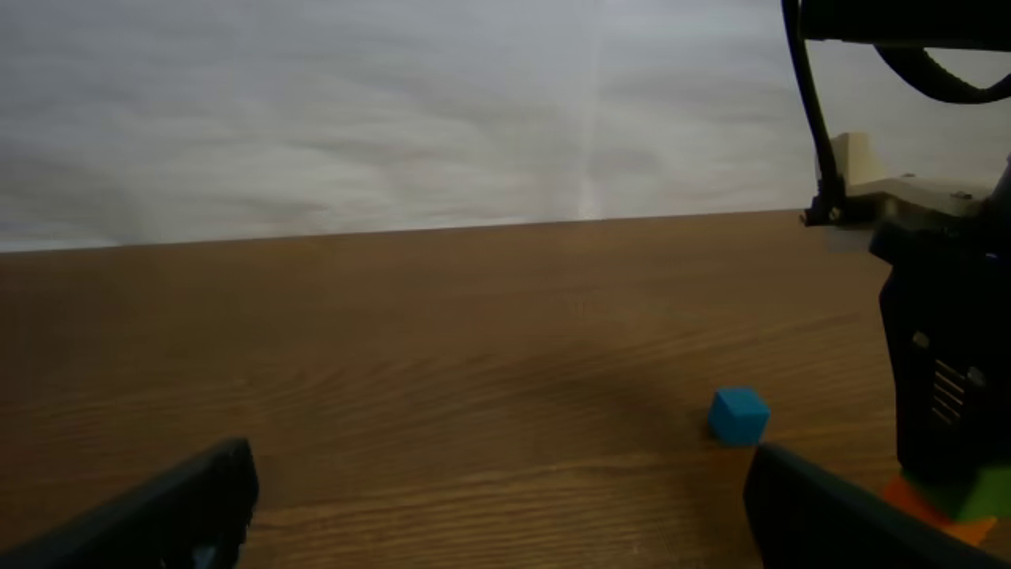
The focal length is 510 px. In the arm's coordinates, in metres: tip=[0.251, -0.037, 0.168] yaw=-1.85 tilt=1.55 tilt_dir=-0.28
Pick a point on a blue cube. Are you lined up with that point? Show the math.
Blue cube: pixel (736, 416)
Where the gripper would land, going straight down: below the image
Error right in the image ~ 0.151 m
Error up in the image ~ 0.198 m
Image right, in the arm's axes = (cos(yaw), sin(yaw)) = (cos(-1.85), sin(-1.85)) = (-0.276, -0.961)
Image up, in the arm's axes = (-sin(yaw), cos(yaw)) = (0.961, -0.276)
Move = error right * image right + error up * image up = 0.151 * (-0.276, -0.961) + 0.198 * (0.961, -0.276) = (0.149, -0.200) m
Goal = tip + move = (0.251, -0.037) + (0.149, -0.200) = (0.400, -0.237) m
Distance to move = sqrt(0.149**2 + (-0.200)**2) = 0.249 m
Lined up (within 0.02 m)? 0.249 >= 0.02, so no
